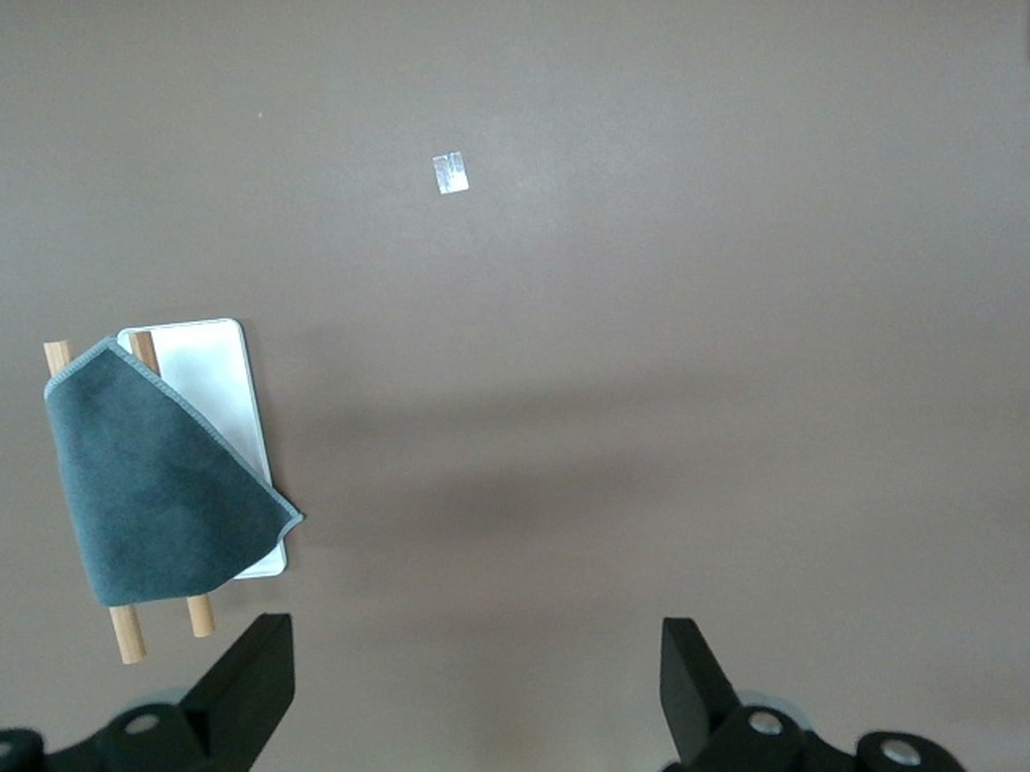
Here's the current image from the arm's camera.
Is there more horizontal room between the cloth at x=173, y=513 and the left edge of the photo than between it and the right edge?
No.
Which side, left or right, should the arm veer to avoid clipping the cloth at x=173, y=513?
Right.
